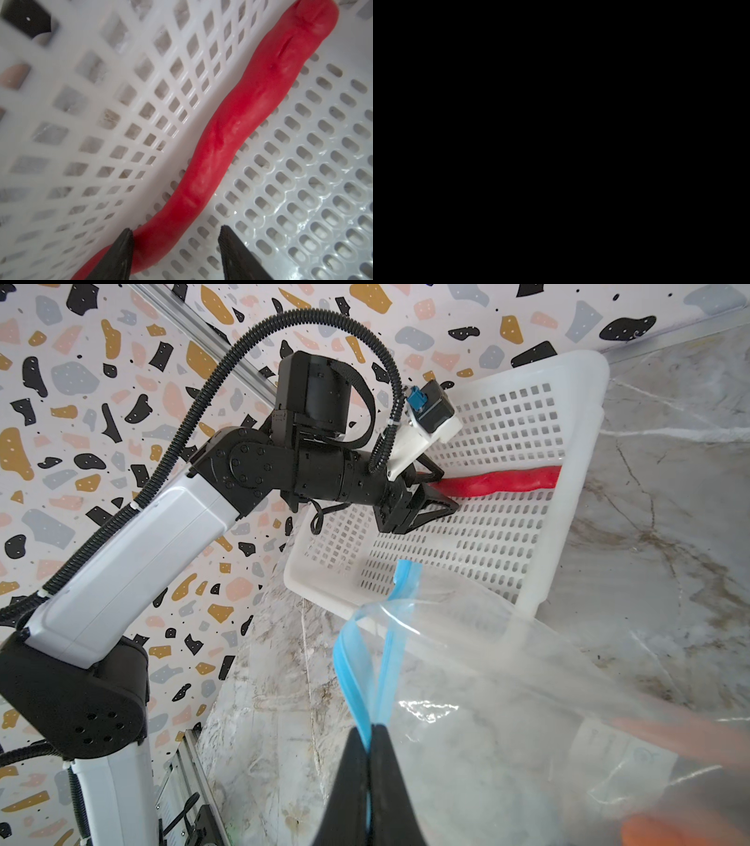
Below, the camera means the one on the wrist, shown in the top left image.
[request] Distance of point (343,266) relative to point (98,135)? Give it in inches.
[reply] 6 inches.
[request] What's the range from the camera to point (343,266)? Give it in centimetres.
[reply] 9 centimetres.
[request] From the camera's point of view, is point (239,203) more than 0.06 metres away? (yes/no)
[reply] Yes.
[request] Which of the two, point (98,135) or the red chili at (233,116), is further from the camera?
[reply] The red chili at (233,116).
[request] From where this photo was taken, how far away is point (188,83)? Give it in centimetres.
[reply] 8 centimetres.
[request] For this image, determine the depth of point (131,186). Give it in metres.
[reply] 0.10 metres.
